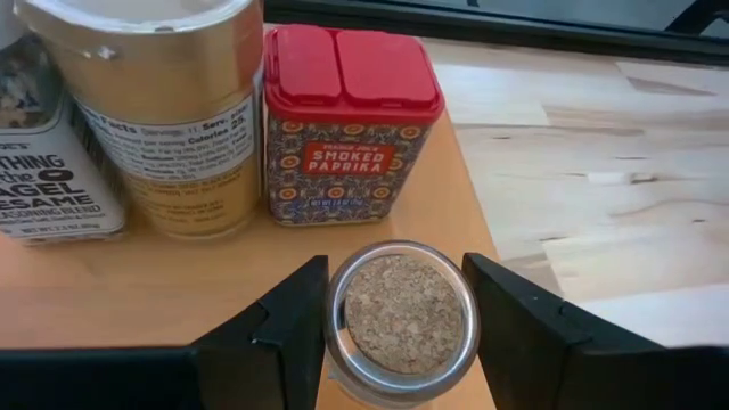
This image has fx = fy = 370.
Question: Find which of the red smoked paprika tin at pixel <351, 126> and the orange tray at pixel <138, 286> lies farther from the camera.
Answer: the orange tray

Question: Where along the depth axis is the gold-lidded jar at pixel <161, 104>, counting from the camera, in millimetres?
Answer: 99 millimetres

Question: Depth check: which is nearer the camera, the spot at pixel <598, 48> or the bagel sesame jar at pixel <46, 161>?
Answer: the bagel sesame jar at pixel <46, 161>

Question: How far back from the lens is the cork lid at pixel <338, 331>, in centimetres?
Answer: 8.5 centimetres

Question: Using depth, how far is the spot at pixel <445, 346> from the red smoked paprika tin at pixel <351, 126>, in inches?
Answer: 3.3 inches

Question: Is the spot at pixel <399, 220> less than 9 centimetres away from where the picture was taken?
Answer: nope

